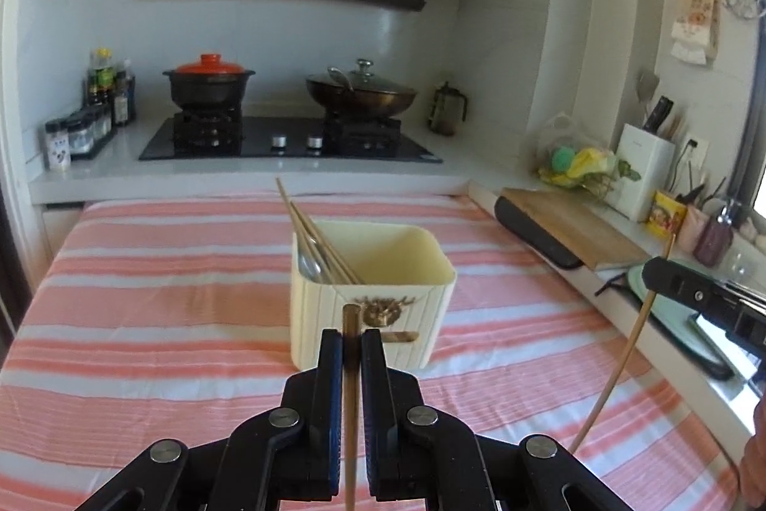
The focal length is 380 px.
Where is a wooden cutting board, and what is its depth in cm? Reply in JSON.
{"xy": [593, 239], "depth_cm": 63.3}
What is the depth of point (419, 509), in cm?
27.1
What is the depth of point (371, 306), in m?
0.357
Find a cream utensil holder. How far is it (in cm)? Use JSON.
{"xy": [400, 262], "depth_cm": 47.3}
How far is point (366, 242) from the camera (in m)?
0.463
